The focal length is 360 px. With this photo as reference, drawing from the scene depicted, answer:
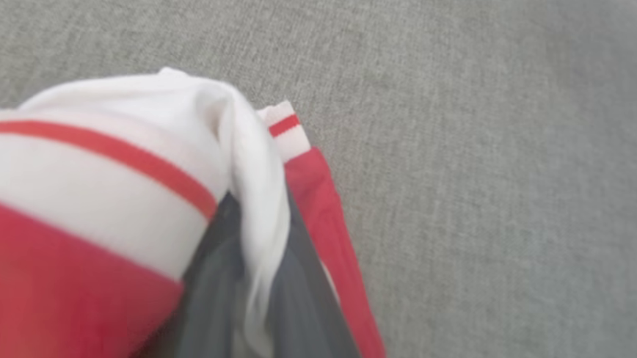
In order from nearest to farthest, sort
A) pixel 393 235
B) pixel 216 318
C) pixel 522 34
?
pixel 216 318 → pixel 393 235 → pixel 522 34

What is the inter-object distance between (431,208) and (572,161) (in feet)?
0.21

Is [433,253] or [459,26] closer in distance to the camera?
[433,253]

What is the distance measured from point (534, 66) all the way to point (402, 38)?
5.9 cm

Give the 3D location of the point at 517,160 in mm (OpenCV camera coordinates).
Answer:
(67, -7, 132)

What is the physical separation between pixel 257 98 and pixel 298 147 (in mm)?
20

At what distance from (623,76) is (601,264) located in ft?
0.31

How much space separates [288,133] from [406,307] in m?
0.06

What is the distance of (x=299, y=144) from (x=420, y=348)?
63mm

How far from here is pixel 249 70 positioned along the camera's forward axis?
0.365ft

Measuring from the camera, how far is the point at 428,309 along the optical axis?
105mm

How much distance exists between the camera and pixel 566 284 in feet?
0.40

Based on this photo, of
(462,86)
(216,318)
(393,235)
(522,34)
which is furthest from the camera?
(522,34)

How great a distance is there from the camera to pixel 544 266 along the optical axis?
0.401 feet

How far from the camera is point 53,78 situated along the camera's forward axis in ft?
0.31

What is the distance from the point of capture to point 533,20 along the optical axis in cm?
16.2

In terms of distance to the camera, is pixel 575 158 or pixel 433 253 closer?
pixel 433 253

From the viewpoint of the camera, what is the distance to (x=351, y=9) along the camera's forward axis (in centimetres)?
13.1

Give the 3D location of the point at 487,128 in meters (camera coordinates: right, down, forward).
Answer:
(0.058, -0.018, 0.132)

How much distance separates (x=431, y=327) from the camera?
0.341ft

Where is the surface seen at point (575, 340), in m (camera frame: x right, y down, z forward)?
(0.075, 0.047, 0.118)

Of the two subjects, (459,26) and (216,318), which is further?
(459,26)

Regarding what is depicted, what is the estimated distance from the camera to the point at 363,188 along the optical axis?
11.0 centimetres
